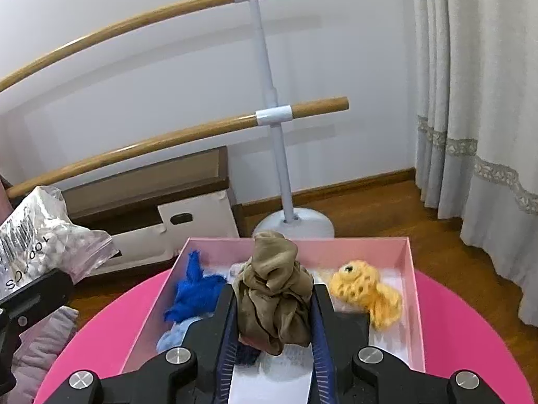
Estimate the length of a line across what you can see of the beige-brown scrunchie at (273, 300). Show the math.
True span ≈ 2.7 cm
Opposite edges: (234, 291), (311, 295)
Apparent span = √((311 − 234)² + (295 − 291)²) = 77 px
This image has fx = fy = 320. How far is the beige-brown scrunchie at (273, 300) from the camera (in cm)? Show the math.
Distance = focal length × true span / apparent span = 320 × 2.7 / 77 = 11.2 cm
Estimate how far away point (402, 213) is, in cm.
164.5
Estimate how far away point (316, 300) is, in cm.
10.7
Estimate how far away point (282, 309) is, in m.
0.11
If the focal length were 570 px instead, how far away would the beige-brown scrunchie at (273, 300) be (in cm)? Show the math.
Distance = focal length × true span / apparent span = 570 × 2.7 / 77 = 20.0 cm
